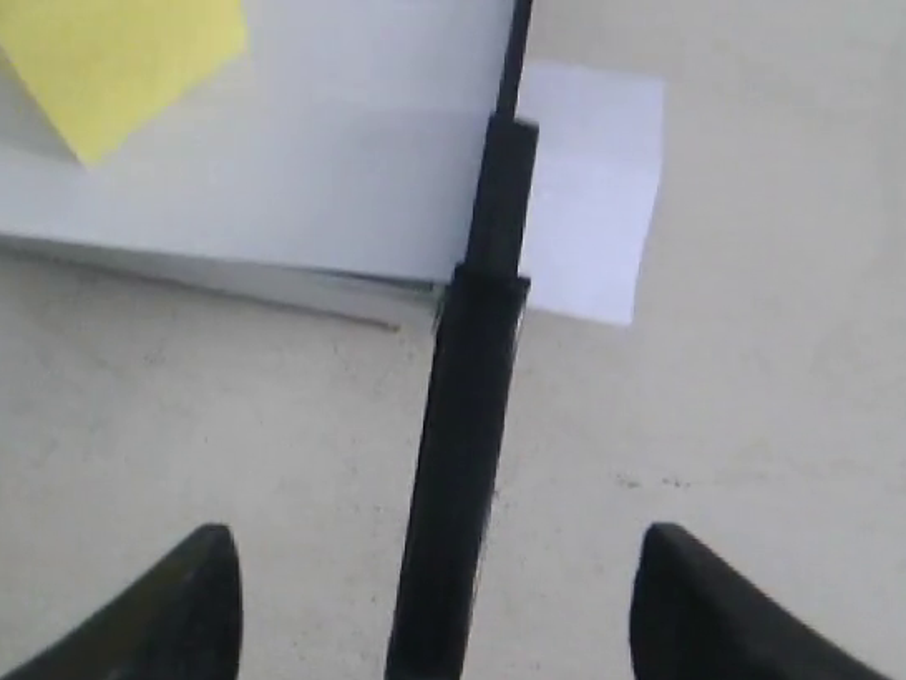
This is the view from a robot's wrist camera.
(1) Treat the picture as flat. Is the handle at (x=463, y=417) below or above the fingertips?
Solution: In the picture, the handle at (x=463, y=417) is above the fingertips.
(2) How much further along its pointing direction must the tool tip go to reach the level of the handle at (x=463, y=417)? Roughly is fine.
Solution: It's 0.07 m.
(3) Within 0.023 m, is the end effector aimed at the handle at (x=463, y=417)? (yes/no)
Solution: Yes
